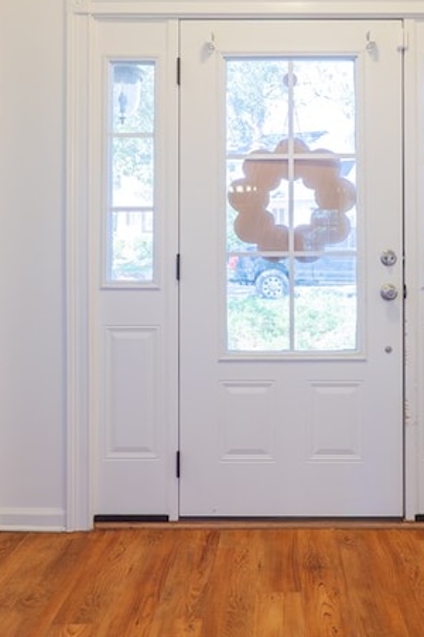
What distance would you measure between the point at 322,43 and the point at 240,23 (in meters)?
0.36

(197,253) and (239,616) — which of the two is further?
(197,253)

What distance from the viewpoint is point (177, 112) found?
8.79 ft

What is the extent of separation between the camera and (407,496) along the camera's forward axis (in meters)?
2.77

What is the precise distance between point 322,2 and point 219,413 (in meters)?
1.81

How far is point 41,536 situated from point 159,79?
1985 millimetres

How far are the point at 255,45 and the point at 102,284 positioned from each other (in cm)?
121

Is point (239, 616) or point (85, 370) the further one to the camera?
point (85, 370)

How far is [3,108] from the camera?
2754mm

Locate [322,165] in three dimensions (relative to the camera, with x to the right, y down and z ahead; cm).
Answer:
(48, -66, 266)

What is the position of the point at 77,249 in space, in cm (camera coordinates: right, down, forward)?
(-56, -31, 276)

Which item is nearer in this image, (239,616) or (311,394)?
(239,616)

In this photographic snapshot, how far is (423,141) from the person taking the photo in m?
2.59

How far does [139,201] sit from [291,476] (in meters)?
1.36

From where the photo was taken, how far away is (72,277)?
109 inches

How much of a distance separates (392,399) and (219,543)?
36.3 inches

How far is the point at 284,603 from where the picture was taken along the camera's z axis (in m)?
2.27

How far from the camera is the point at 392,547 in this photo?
2.62m

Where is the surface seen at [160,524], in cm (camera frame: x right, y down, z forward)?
(-21, 86, 290)

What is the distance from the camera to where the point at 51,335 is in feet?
9.30

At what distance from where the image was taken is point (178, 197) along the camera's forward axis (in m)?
2.72
